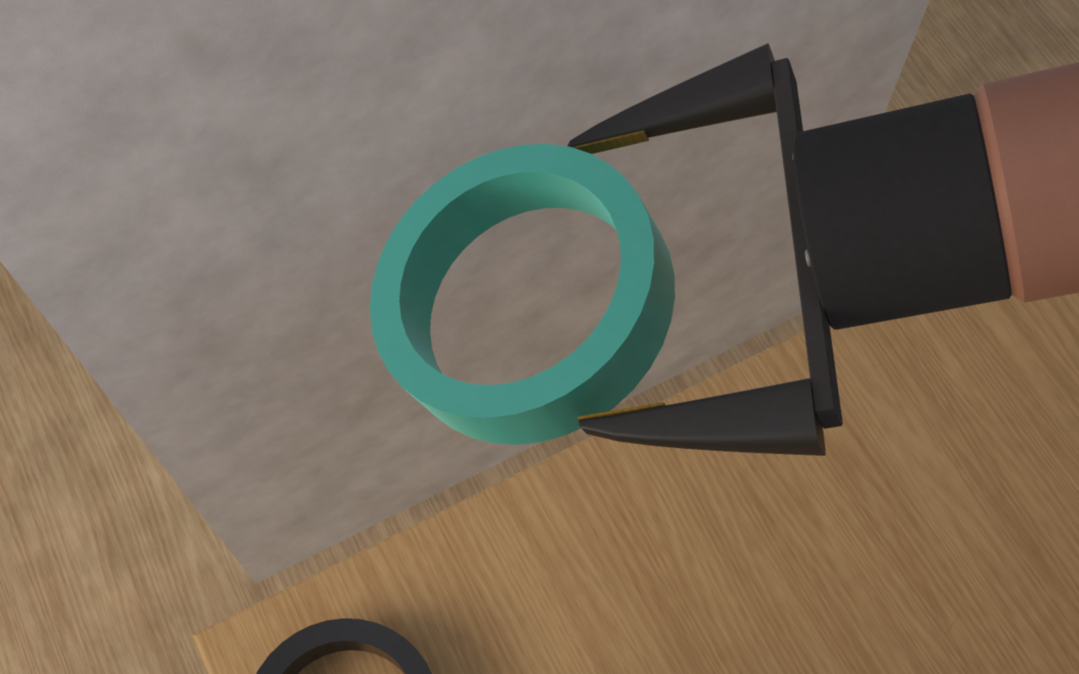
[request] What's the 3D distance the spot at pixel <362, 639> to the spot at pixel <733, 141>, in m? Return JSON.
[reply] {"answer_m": 0.544}
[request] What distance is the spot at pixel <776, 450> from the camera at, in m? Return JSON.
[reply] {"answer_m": 0.387}
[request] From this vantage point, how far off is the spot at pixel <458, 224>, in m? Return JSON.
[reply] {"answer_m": 0.463}
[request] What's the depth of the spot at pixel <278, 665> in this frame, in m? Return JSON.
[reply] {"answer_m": 0.688}
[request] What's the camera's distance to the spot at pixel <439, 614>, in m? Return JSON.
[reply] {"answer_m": 0.723}
